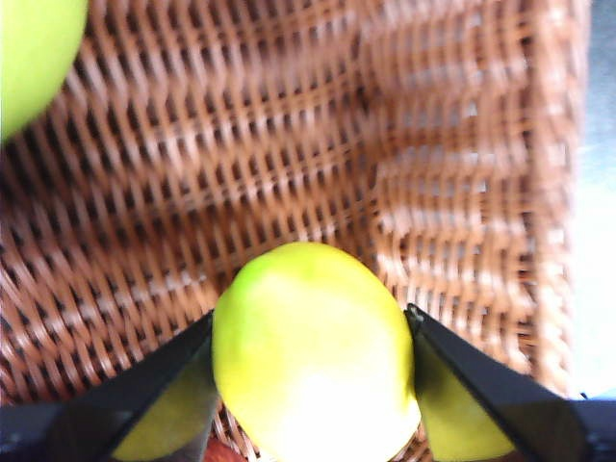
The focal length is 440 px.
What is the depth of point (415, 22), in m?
0.12
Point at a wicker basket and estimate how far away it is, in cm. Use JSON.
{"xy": [215, 132], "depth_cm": 13.3}
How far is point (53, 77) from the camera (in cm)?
8.2
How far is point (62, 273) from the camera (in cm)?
13.2
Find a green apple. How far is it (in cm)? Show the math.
Location: (313, 344)
Edges: (213, 352), (412, 352)
Apparent size = 412 − 213 = 199 px
Actual size ≈ 5.0 cm
Distance from the camera = focal length × actual size ÷ apparent size = 440 × 5.0 ÷ 199 = 11.1 cm
